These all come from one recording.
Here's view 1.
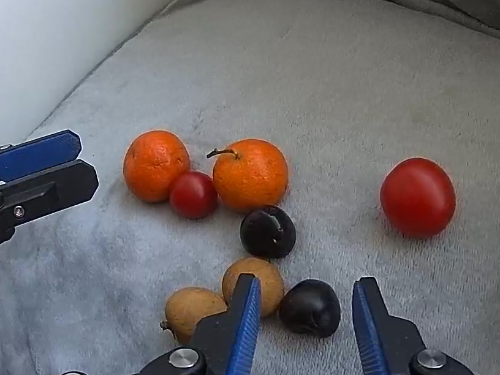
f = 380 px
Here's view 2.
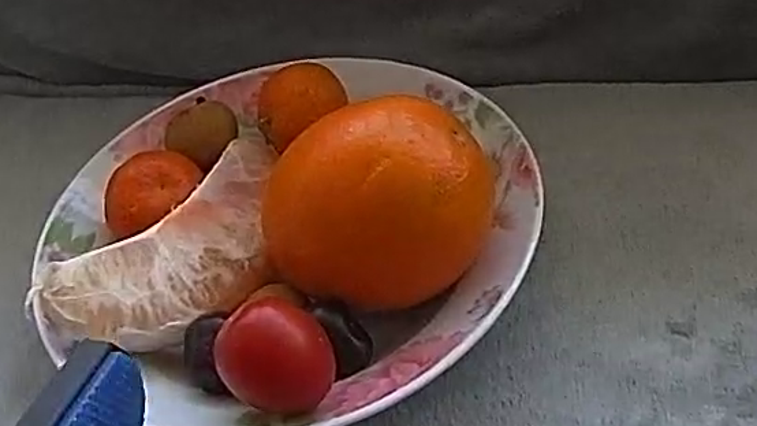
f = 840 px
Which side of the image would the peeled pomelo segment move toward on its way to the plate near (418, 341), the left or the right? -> right
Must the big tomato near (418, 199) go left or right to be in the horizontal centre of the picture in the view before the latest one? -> left
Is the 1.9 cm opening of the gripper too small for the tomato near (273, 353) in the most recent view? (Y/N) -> Y.
